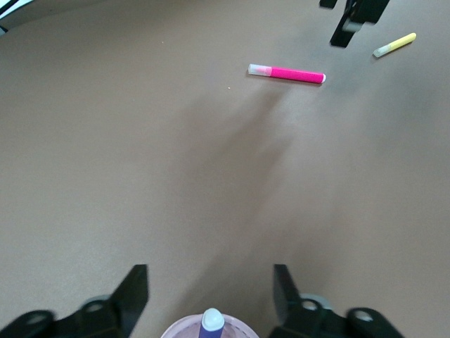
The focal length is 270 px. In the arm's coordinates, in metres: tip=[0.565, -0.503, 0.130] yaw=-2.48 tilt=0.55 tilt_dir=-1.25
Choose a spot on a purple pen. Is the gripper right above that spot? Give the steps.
Purple pen: pixel (213, 320)
Where the gripper would land: (192, 284)
Offset right in the picture ≈ 0.008 m
Offset up in the picture ≈ -0.028 m
Picture right, in the arm's axes = (cos(yaw), sin(yaw)) = (cos(-2.48), sin(-2.48)) = (-0.789, -0.614)
Picture up, in the arm's axes = (-sin(yaw), cos(yaw)) = (0.614, -0.789)
Move = offset right · picture right + offset up · picture up = 0.008 · (-0.789, -0.614) + (-0.028) · (0.614, -0.789) = (-0.024, 0.017) m
Target = tip + move = (0.565, -0.503) + (-0.024, 0.017) = (0.541, -0.486) m
Length of the move = √((-0.024)² + 0.017²) = 0.029 m
Lined up (within 0.02 m)? 0.029 ≥ 0.02, so no
